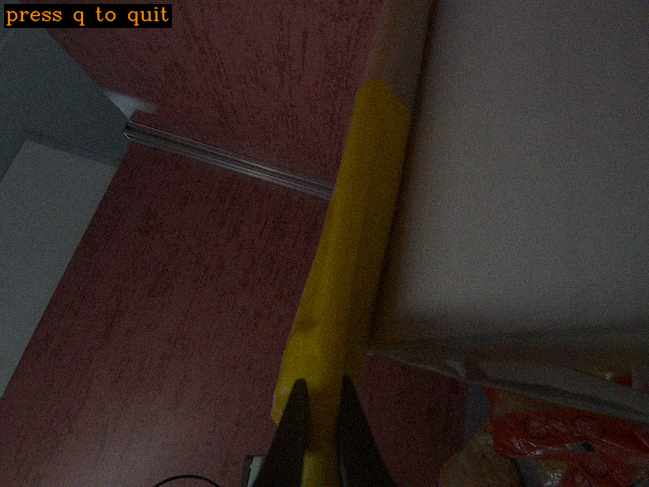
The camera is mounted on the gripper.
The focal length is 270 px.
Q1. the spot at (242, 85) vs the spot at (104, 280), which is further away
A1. The spot at (104, 280)

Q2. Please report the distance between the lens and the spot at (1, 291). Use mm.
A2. 612 mm

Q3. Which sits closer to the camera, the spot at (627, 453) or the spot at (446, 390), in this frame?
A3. The spot at (627, 453)

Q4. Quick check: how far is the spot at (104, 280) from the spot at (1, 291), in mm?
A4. 227 mm

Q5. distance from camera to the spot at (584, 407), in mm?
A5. 233 mm

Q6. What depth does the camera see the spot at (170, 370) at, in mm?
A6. 599 mm

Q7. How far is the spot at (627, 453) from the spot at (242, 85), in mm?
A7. 622 mm

